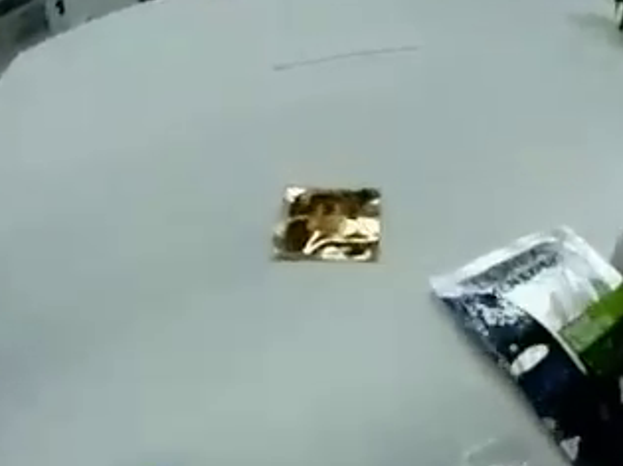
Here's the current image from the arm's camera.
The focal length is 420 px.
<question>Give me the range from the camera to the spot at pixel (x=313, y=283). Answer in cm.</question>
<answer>23.2 centimetres</answer>
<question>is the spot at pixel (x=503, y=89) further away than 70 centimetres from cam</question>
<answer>no</answer>
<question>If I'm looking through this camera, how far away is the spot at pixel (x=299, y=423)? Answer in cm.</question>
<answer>17.6 centimetres</answer>
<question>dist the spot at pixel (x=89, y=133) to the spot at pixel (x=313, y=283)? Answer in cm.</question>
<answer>30.7 centimetres</answer>
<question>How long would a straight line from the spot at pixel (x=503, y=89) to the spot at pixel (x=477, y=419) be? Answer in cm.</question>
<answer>36.6 centimetres</answer>
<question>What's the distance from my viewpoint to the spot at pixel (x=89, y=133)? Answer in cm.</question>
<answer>37.9 centimetres</answer>
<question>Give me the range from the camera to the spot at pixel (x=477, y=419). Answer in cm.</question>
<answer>16.8 centimetres</answer>
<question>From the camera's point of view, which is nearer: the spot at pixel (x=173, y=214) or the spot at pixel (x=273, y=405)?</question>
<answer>the spot at pixel (x=273, y=405)</answer>
